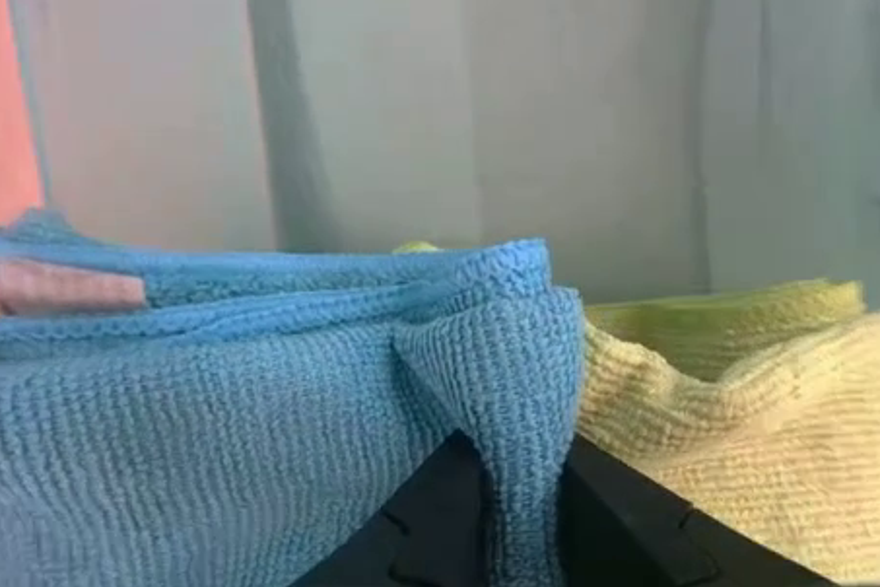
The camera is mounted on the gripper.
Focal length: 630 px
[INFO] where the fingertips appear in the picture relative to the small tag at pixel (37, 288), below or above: Below
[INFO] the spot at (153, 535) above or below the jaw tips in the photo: Below
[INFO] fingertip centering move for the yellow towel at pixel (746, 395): Right by 4 cm, then up by 1 cm
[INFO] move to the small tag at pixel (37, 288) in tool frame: Left by 9 cm, then up by 3 cm, then forward by 1 cm
